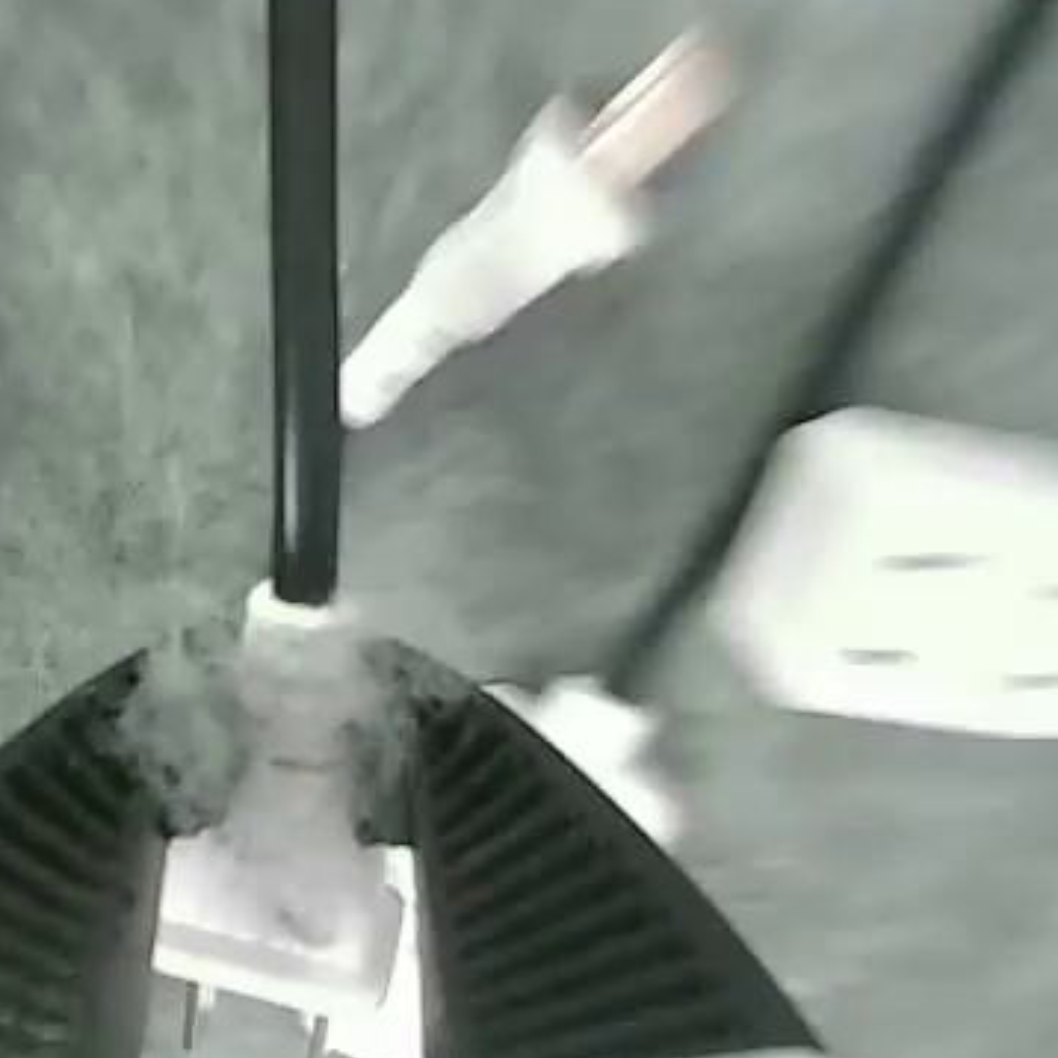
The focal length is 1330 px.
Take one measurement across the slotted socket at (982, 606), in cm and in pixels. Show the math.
Actual span ≈ 3.5 cm
Endpoints: (959, 730), (1015, 434)
Span in the image = sqrt((1015 - 959)^2 + (730 - 434)^2) = 301 px
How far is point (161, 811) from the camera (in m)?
0.113
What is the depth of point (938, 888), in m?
0.180
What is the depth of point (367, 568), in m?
0.163
